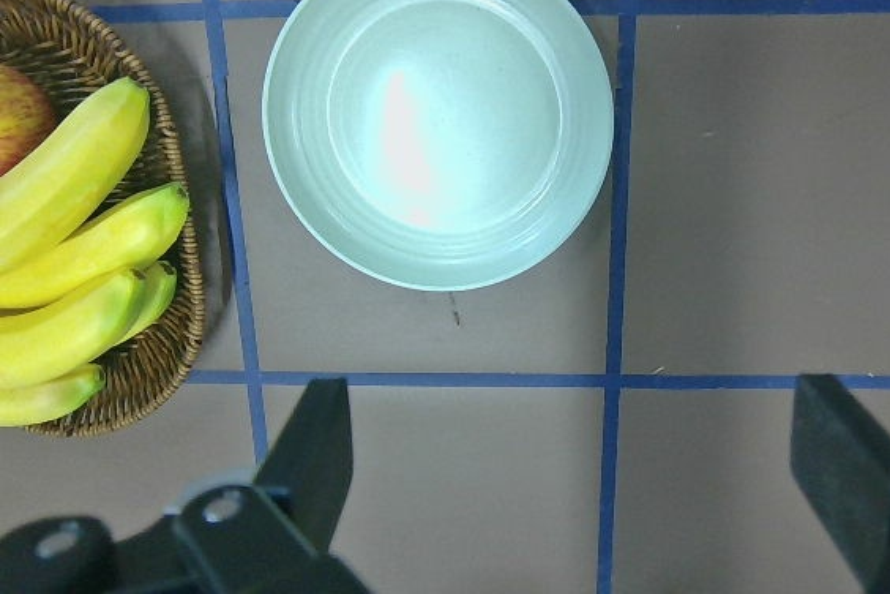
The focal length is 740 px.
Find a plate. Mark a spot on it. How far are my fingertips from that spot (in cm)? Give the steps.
Where the fingertips would meet: pixel (570, 392), depth ≈ 15.9 cm
Plate: pixel (439, 100), depth ≈ 43.1 cm
Ahead = object depth - fingertip depth = 43.1 - 15.9 = 27.2 cm
Right of the fingertips ≈ -5.7 cm
Down from the fingertips ≈ -10.4 cm
Distance = sqrt(ahead^2 + right^2 + down^2) = sqrt(27.2^2 + (-5.7)^2 + (-10.4)^2) = 29.7 cm
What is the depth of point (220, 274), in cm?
47.3
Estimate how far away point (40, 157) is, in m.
0.379
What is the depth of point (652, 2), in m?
0.417
